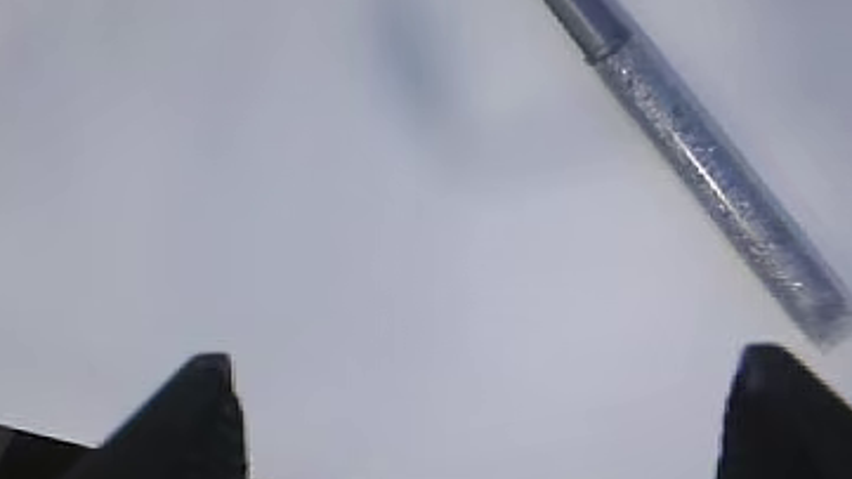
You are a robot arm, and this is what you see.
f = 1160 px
How far must the fingertips go to be at the silver glue pen, in cm?
Answer:
18.7
